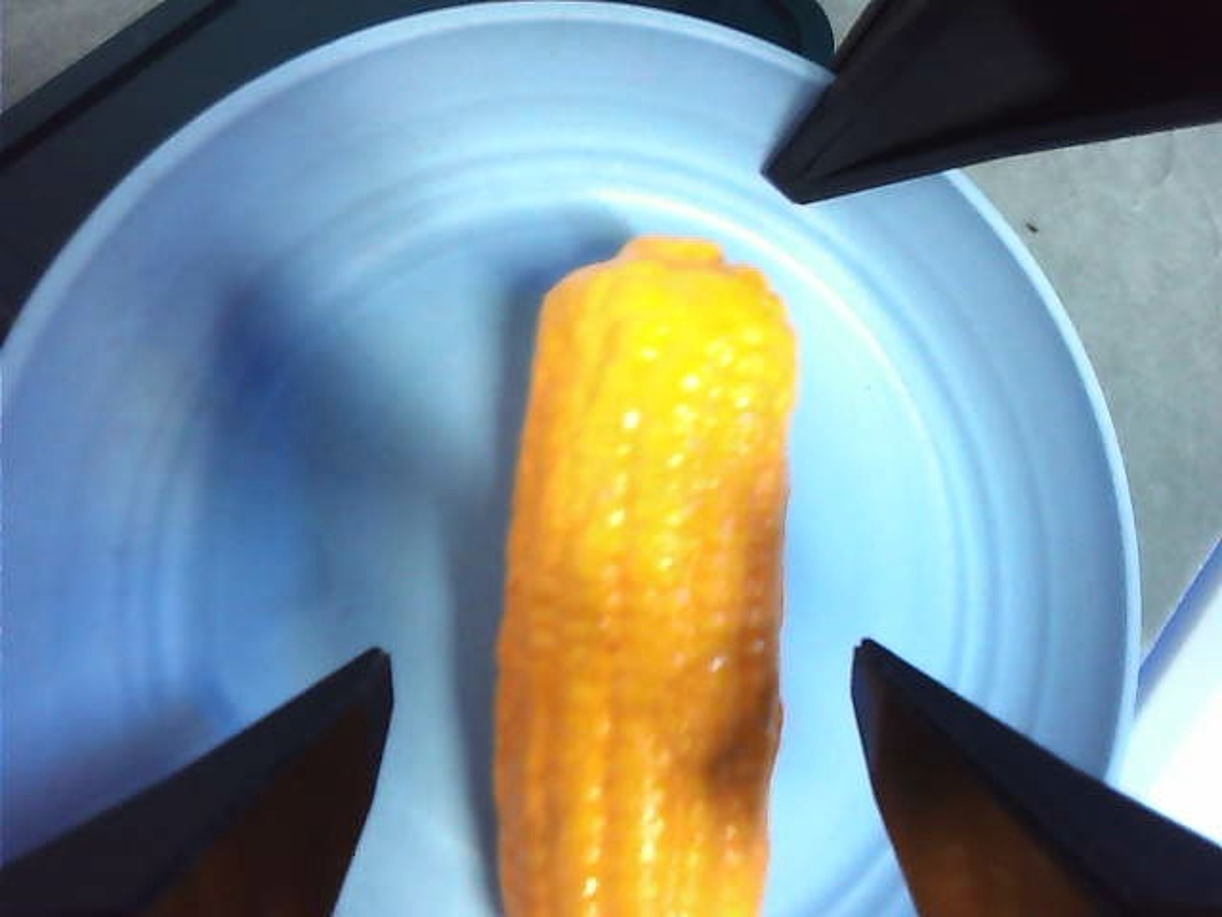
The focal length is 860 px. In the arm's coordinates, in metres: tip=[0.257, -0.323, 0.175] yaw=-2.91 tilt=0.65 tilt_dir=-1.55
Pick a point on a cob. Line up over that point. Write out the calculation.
Cob: pixel (640, 614)
Spot straight below the gripper: (606, 674)
Error right in the image: about 0.005 m
Error up in the image: about 0.010 m
Image right, in the arm's axes = (cos(yaw), sin(yaw)) = (cos(-2.91), sin(-2.91)) = (-0.973, -0.230)
Image up, in the arm's axes = (-sin(yaw), cos(yaw)) = (0.230, -0.973)
Move = error right * image right + error up * image up = 0.005 * (-0.973, -0.230) + 0.010 * (0.230, -0.973) = (-0.003, -0.011) m
New position = tip + move = (0.257, -0.323) + (-0.003, -0.011) = (0.254, -0.334) m
Distance to move = sqrt((-0.003)^2 + (-0.011)^2) = 0.011 m
Already lined up (within 0.02 m)? 0.011 < 0.02, so yes
